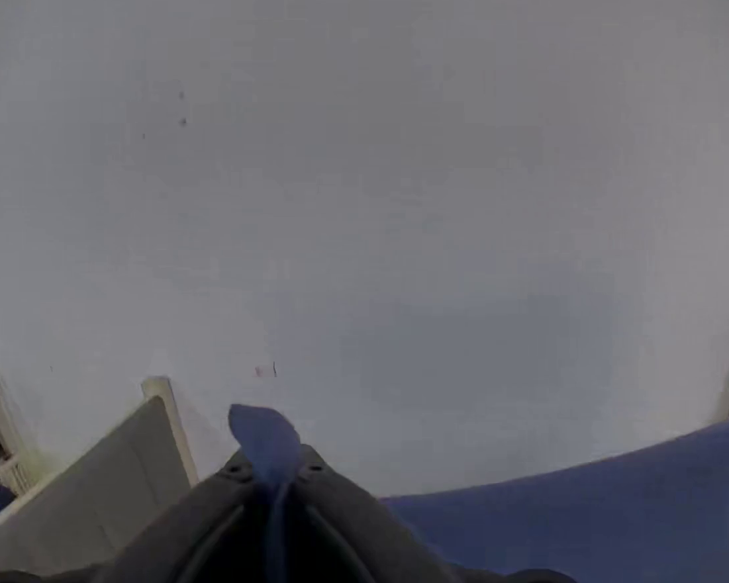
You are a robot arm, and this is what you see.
which nearer the surface at column 232, row 285 or the surface at column 418, row 85: the surface at column 418, row 85
depth reading for the surface at column 298, row 288: 0.720 metres
the surface at column 237, row 57 camera distance: 0.614 metres
the surface at column 153, row 71 observed depth: 0.622 metres
nearer the camera, the surface at column 579, row 186 or the surface at column 91, row 415: the surface at column 579, row 186
the surface at column 579, row 186 ↔ the surface at column 418, row 85 distance: 0.349 metres
spatial distance the surface at column 298, row 288 to the surface at column 153, row 71: 0.566 metres
